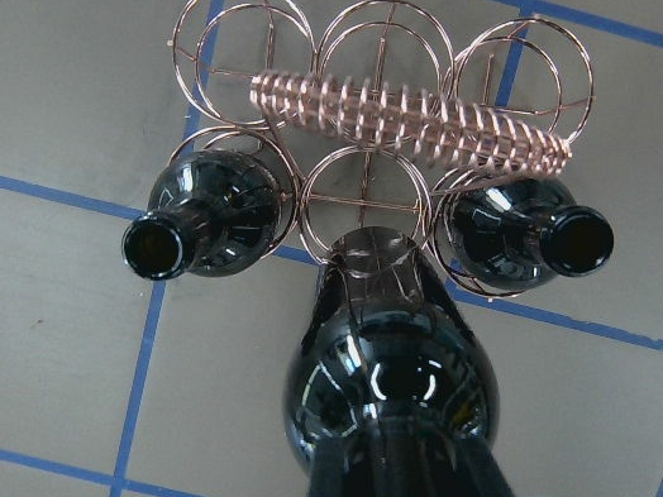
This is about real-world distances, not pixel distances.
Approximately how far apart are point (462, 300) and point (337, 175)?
0.149 meters

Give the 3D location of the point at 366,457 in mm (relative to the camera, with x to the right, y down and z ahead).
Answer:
(8, 51, 141)

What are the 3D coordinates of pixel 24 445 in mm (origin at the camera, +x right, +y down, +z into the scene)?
(-271, 175, 529)

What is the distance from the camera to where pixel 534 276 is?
31.5 centimetres

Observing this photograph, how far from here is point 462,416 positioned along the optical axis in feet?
0.560

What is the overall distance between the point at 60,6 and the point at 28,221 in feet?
0.572

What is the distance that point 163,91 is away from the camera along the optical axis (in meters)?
0.476

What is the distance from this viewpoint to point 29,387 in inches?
20.49

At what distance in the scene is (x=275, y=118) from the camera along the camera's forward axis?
166mm

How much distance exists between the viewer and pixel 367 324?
18.4cm

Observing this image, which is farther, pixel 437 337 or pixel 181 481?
pixel 181 481

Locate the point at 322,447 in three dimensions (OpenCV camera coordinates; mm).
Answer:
(-2, 49, 145)

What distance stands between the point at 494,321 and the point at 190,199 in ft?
0.980

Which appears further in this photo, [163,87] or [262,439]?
[262,439]

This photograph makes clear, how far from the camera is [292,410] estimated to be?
7.16 inches

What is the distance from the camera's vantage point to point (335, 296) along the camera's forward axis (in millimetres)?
217

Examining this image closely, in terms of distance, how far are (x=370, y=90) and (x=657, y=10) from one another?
40.9 centimetres

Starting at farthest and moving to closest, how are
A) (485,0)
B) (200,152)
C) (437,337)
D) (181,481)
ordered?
(181,481), (485,0), (200,152), (437,337)

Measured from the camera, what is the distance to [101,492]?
533 millimetres

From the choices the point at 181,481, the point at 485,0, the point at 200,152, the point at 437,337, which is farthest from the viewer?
the point at 181,481

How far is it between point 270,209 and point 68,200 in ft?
0.799

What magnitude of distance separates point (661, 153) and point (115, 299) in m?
0.470

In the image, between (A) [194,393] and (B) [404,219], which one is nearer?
(B) [404,219]
